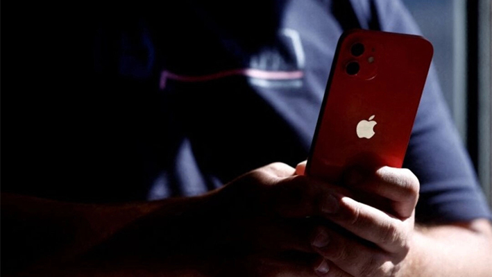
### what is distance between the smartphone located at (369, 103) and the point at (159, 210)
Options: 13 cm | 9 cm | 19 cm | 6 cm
19 cm

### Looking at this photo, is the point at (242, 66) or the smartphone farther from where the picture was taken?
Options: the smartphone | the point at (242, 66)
the point at (242, 66)

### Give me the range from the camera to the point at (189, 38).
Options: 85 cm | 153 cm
85 cm

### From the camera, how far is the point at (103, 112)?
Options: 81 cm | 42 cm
81 cm

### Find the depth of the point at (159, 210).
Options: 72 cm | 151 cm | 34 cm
72 cm

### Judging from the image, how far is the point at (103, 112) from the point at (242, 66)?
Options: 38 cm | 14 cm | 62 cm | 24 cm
14 cm

